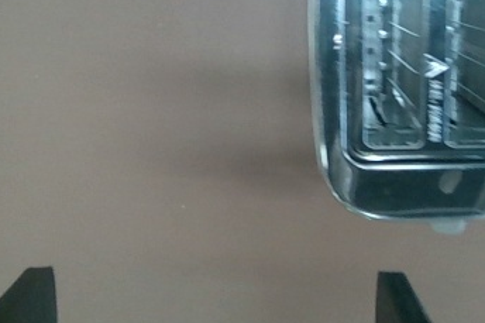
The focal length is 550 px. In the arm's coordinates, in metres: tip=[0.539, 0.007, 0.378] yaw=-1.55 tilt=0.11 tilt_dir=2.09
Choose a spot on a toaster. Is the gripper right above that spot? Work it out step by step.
Toaster: at (444, 20)
Where the gripper would land: (280, 80)
Offset right in the image ≈ 0.111 m
Offset up in the image ≈ 0.068 m
Image right, in the arm's axes = (cos(yaw), sin(yaw)) = (cos(-1.55), sin(-1.55)) = (0.021, -1.000)
Image up, in the arm's axes = (-sin(yaw), cos(yaw)) = (1.000, 0.021)
Move = offset right * image right + offset up * image up = 0.111 * (0.021, -1.000) + 0.068 * (1.000, 0.021) = (0.070, -0.110) m
Target = tip + move = (0.539, 0.007) + (0.070, -0.110) = (0.609, -0.103) m
Length of the move = sqrt(0.070^2 + (-0.110)^2) = 0.130 m
Lined up (within 0.02 m)? 0.130 >= 0.02, so no
